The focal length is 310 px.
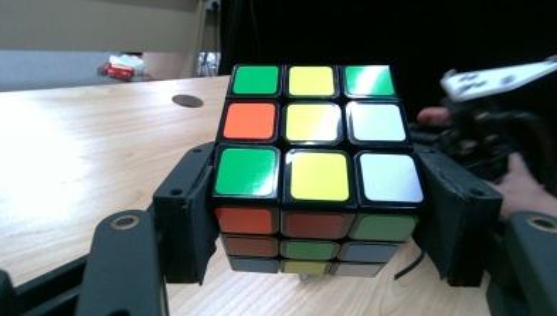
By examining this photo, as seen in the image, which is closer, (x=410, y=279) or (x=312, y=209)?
(x=312, y=209)

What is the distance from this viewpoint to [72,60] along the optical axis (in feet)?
6.630

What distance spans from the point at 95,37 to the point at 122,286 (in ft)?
5.588

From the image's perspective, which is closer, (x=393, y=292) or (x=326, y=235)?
(x=326, y=235)

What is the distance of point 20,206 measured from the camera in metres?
0.240

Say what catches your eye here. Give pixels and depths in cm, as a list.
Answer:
- cube (318, 122): 9.8 cm

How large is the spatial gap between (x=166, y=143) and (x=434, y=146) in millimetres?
293

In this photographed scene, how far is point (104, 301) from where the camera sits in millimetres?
49

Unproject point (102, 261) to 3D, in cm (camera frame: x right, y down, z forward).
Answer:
(-3.3, 2.0, 5.8)

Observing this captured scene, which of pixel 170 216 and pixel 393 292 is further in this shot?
pixel 393 292

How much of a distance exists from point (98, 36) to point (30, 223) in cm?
150.3

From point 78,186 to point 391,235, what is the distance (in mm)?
281

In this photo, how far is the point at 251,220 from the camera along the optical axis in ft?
0.291

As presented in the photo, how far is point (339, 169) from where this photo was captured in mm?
88

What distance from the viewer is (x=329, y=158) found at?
0.297 ft

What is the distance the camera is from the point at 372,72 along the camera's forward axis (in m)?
0.117

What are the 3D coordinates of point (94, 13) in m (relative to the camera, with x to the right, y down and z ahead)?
(-0.825, -0.648, 1.371)

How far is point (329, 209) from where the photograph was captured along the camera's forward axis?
83 mm
